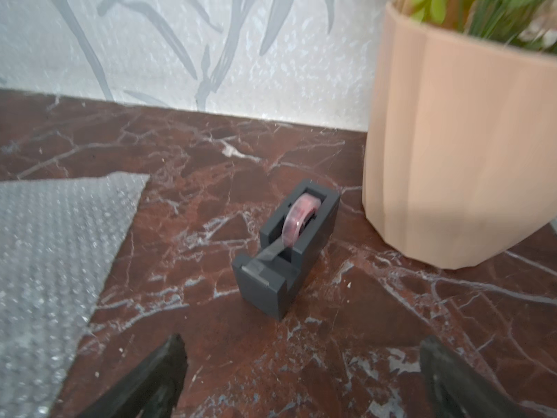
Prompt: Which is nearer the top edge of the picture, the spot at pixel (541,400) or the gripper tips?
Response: the gripper tips

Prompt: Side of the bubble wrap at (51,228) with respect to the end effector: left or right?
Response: left

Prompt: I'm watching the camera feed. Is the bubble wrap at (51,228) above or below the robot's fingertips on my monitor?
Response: above

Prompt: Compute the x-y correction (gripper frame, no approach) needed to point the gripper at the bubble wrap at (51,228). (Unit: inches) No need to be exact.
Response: left 11 and down 2

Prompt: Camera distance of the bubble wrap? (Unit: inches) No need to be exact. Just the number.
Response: 10

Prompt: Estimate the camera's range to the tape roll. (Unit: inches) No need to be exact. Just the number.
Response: 8

